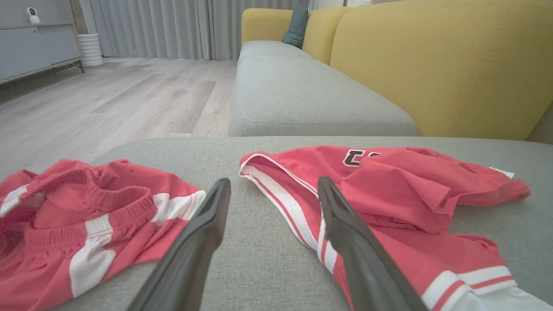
Q1. Estimate how far from the lens the spot at x=75, y=31 is. I need it in m.
A1. The camera is separated from the spot at x=75, y=31 by 2.21 m.

Q2. Is the camera closer to the spot at x=56, y=25 than to the spot at x=380, y=221? (Y/N)
A2. N

Q3. Need depth of the spot at x=39, y=160 from the camera. I need it in m.
A3. The spot at x=39, y=160 lies at roughly 0.93 m from the camera.

Q4. Say whether the spot at x=67, y=73 sits closer to the lens than the spot at x=66, y=114 does. (Y/N)
A4. N

Q5. depth of the spot at x=154, y=103
I need it in m.
A5. Seen from the camera, the spot at x=154, y=103 lies at a depth of 1.61 m.

